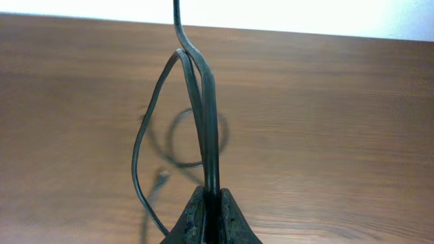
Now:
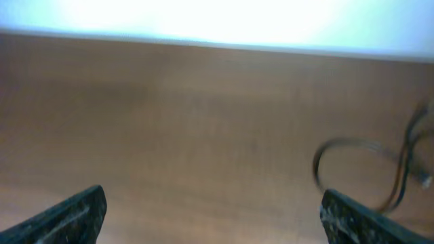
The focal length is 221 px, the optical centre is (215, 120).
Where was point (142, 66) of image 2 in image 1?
[122, 59]
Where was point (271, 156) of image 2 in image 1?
[283, 155]
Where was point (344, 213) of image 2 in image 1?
on the gripper
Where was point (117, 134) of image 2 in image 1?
[100, 143]
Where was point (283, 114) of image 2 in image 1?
[289, 107]
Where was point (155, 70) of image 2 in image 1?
[139, 63]
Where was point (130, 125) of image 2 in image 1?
[115, 130]
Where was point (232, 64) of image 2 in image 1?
[228, 54]
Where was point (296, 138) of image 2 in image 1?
[306, 133]
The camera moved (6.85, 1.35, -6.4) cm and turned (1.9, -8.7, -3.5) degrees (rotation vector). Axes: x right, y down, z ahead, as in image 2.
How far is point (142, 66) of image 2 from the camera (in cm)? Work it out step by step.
Same point in image 1: (122, 59)
Lens distortion: small
With the camera's turn undone = (122, 59) rotated by (-1.9, 8.7, 3.5) degrees = (163, 65)
Shift in x = 163 - 142 = 21 px
Pixels from centre = 163 - 215 = -52 px
Depth = (focal length * move right - pixels from centre * move ahead) / shift = (221 * 6.85 - (-52) * (-6.4)) / 21 = (1513.85 - 332.8) / 21 = 1181.05 / 21 = 56.2 cm
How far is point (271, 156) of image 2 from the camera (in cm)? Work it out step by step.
Same point in image 1: (283, 155)
Lens distortion: small
With the camera's turn undone = (283, 155) rotated by (-1.9, 8.7, 3.5) degrees = (320, 170)
Shift in x = 320 - 271 = 49 px
Pixels from centre = 320 - 215 = 105 px
Depth = (focal length * move right - pixels from centre * move ahead) / shift = (221 * 6.85 - 105 * (-6.4)) / 49 = (1513.85 - (-672)) / 49 = 2185.85 / 49 = 44.6 cm
